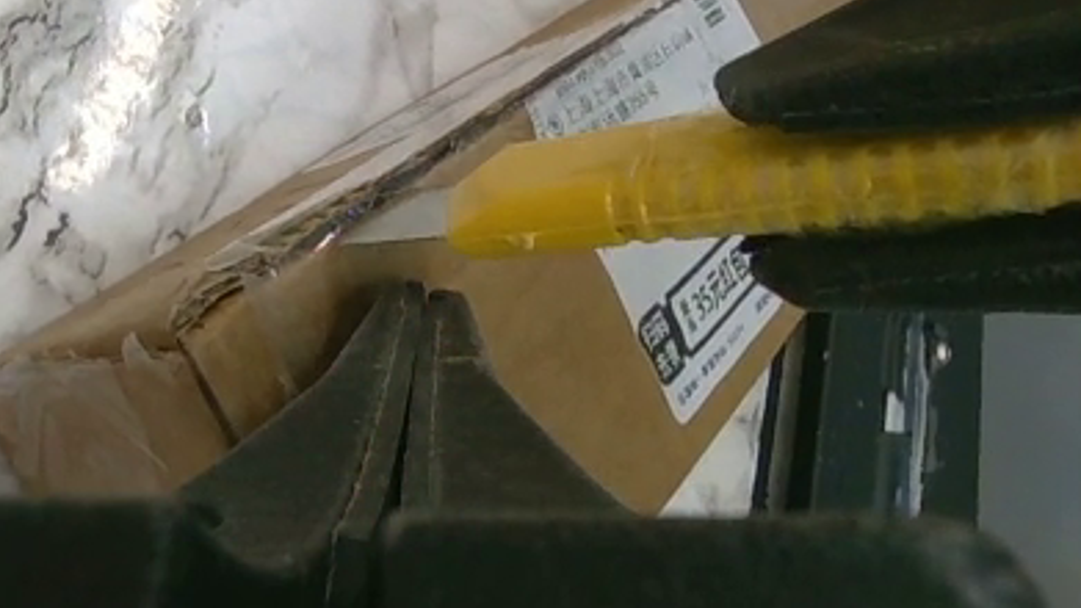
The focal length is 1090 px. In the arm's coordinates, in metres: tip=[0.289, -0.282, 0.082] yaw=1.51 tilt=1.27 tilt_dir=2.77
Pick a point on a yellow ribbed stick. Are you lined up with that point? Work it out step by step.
Yellow ribbed stick: at (689, 178)
Spot straight below the gripper: (419, 315)
Error right in the picture ≈ -0.003 m
Error up in the picture ≈ 0.010 m
Picture right, in the arm's axes = (cos(yaw), sin(yaw)) = (cos(1.51), sin(1.51)) = (0.061, 0.998)
Picture up, in the arm's axes = (-sin(yaw), cos(yaw)) = (-0.998, 0.061)
Move = error right × picture right + error up × picture up = -0.003 × (0.061, 0.998) + 0.010 × (-0.998, 0.061) = (-0.010, -0.002) m
New position = tip + move = (0.289, -0.282) + (-0.010, -0.002) = (0.279, -0.284) m
Length of the move = √((-0.010)² + (-0.002)²) = 0.010 m
Lined up (within 0.02 m)? 0.010 < 0.02, so yes
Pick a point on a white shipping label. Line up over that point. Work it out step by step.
White shipping label: at (695, 302)
Spot straight below the gripper: (419, 315)
Error right in the picture ≈ 0.071 m
Error up in the picture ≈ 0.010 m
Picture right, in the arm's axes = (cos(yaw), sin(yaw)) = (cos(1.51), sin(1.51)) = (0.061, 0.998)
Picture up, in the arm's axes = (-sin(yaw), cos(yaw)) = (-0.998, 0.061)
Move = error right × picture right + error up × picture up = 0.071 × (0.061, 0.998) + 0.010 × (-0.998, 0.061) = (-0.006, 0.071) m
New position = tip + move = (0.289, -0.282) + (-0.006, 0.071) = (0.283, -0.211) m
Length of the move = √((-0.006)² + 0.071²) = 0.071 m
Lined up to begin with (within 0.02 m)? 0.071 ≥ 0.02, so no
